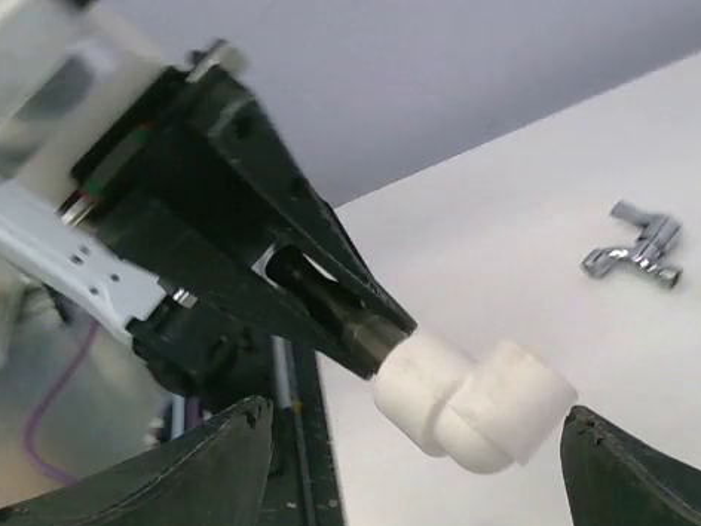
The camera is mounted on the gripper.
- A vertical partition drawn in the image halfway between the shiny silver faucet and the white fitting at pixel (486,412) splits the picture in two. Which part holds the shiny silver faucet: left or right?
- Right.
- If the gripper always grabs whichever remaining object is closest to the camera, would it grab the shiny silver faucet earlier than the white fitting?
- No.
- A list of the two items meant to run from right to left was accidentally written left to right. Which item heads that mistaken list, the shiny silver faucet or the white fitting?
- The white fitting.
